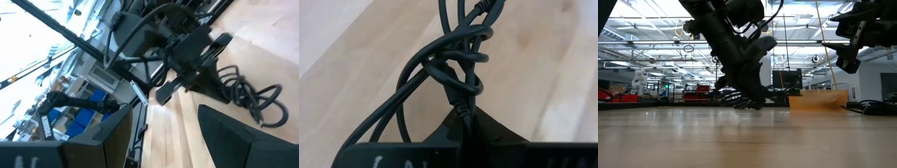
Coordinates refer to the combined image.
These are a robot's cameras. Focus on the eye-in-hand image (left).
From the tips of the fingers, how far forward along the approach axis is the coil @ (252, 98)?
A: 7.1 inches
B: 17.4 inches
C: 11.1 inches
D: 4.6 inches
D

